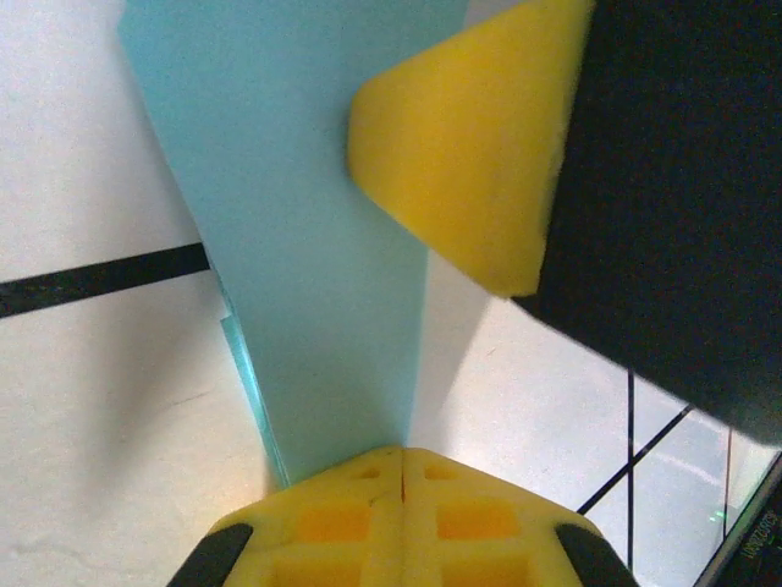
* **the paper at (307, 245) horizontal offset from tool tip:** Left 15 millimeters
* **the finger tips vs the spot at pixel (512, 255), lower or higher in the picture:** Lower
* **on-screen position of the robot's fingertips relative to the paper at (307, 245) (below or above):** Below
